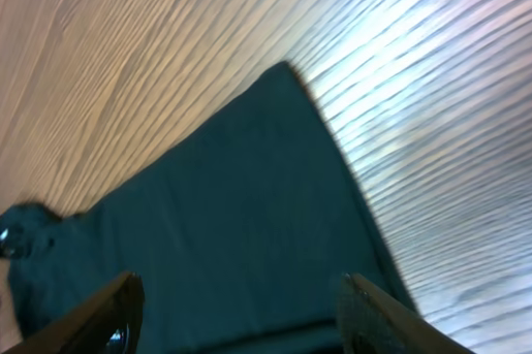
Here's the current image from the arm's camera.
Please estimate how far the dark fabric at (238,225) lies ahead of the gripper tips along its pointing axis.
16.2 centimeters

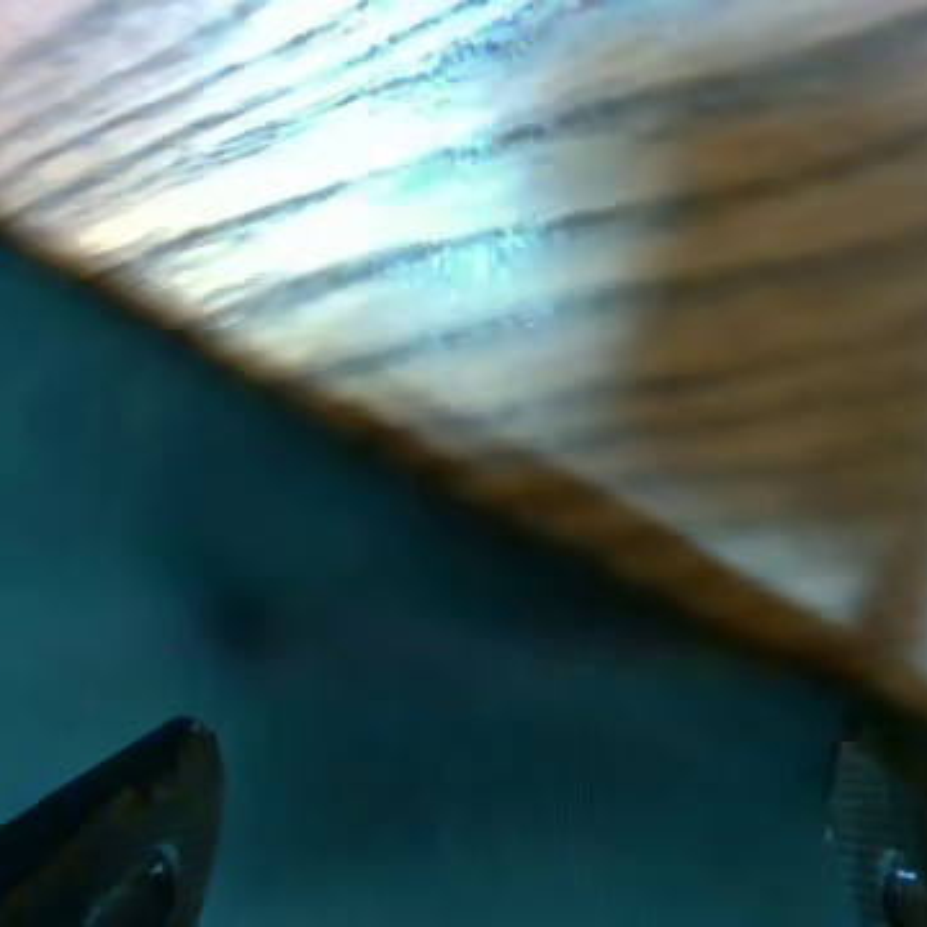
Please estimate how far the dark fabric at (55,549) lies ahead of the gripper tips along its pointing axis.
2.0 centimeters

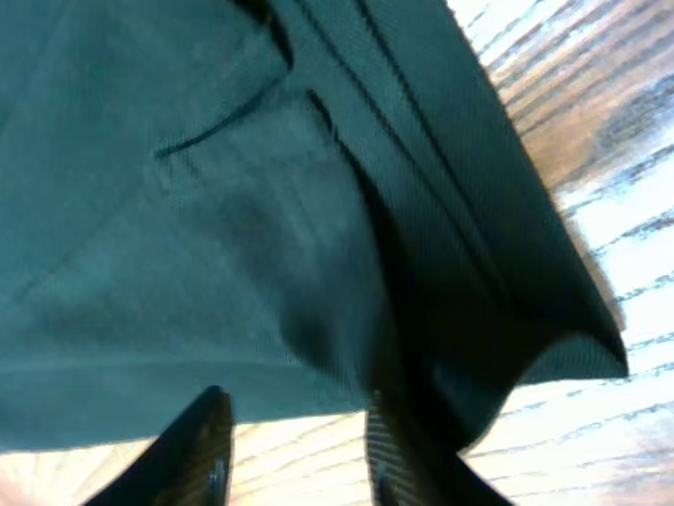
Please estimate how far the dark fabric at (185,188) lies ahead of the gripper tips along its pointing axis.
4.4 centimeters

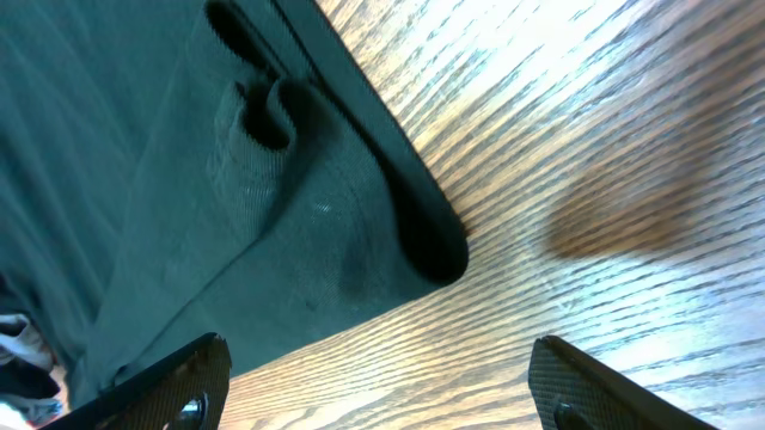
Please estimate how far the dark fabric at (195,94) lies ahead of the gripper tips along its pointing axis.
8.5 centimeters

